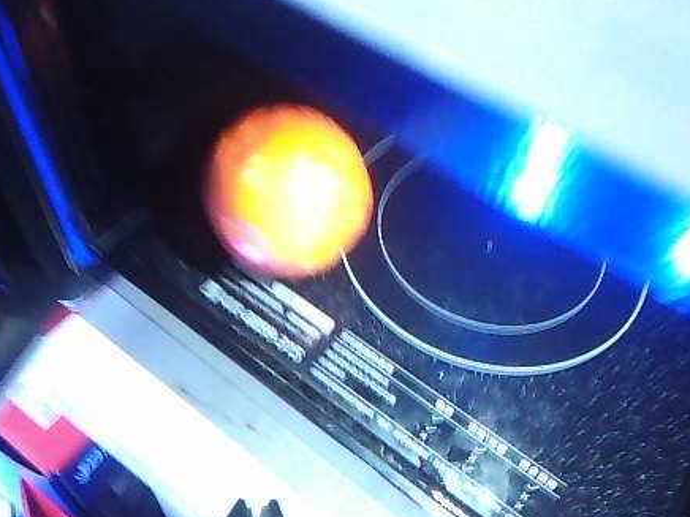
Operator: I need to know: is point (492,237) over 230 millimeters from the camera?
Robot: Yep
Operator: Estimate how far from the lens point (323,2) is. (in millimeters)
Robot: Around 132 millimeters
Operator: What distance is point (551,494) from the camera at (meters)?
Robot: Around 0.305 meters
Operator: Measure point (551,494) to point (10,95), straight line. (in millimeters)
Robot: Around 262 millimeters
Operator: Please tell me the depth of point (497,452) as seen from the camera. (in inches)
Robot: Around 12.3 inches
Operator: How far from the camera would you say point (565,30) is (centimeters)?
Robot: Around 12.9 centimeters
